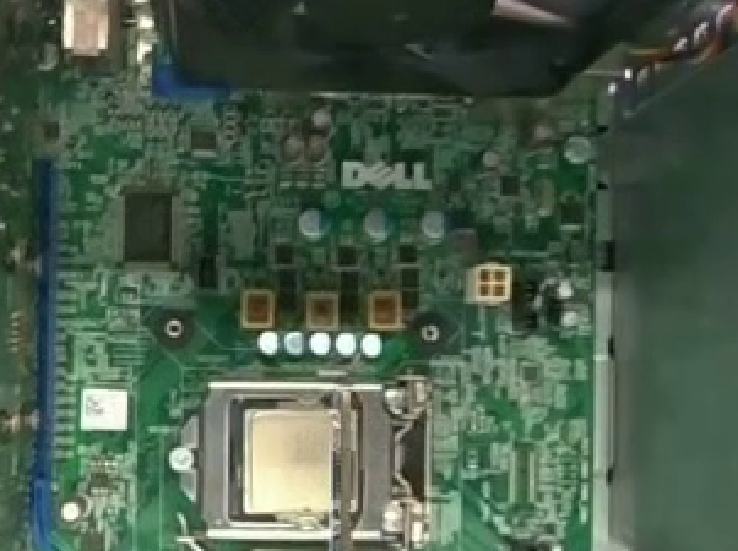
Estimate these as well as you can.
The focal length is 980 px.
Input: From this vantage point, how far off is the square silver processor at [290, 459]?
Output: Approximately 274 mm
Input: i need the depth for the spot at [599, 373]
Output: Approximately 303 mm
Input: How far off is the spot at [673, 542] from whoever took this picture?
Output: Approximately 258 mm
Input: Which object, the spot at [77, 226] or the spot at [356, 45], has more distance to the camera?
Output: The spot at [77, 226]
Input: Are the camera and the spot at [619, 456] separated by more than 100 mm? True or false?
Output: True
